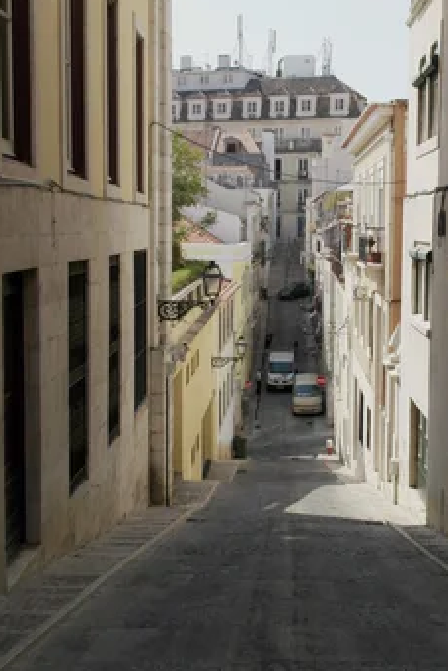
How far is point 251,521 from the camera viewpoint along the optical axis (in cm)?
1468

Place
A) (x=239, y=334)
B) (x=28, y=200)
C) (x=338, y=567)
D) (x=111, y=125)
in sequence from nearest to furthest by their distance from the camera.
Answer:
(x=28, y=200) → (x=338, y=567) → (x=111, y=125) → (x=239, y=334)

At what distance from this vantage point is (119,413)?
45.2ft

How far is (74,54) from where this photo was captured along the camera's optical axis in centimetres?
1093

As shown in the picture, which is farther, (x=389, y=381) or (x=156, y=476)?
(x=389, y=381)

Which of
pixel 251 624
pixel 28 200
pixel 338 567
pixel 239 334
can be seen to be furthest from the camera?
pixel 239 334

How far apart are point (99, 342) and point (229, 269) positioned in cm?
2488

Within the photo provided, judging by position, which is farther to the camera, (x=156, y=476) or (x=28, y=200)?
(x=156, y=476)

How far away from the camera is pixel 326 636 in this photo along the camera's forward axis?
265 inches

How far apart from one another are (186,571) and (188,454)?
12775 millimetres

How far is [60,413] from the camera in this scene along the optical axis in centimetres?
989

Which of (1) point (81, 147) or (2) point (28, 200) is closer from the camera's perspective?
(2) point (28, 200)

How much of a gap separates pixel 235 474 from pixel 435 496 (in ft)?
42.1

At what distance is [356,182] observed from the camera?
1193 inches

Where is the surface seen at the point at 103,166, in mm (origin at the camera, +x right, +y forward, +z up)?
(-1412, 12259, 1986)

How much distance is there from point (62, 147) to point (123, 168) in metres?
4.19

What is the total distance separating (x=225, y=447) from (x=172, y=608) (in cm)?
2719

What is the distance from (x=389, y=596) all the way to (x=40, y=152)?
4695 mm

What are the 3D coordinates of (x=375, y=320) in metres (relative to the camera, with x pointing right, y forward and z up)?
(3.55, 24.01, 0.35)

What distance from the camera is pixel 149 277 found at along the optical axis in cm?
1637

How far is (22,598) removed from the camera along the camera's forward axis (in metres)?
7.82

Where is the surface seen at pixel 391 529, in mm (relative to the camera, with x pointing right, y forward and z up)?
(2307, 14167, -2672)

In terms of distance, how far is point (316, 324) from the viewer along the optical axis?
65.4 metres
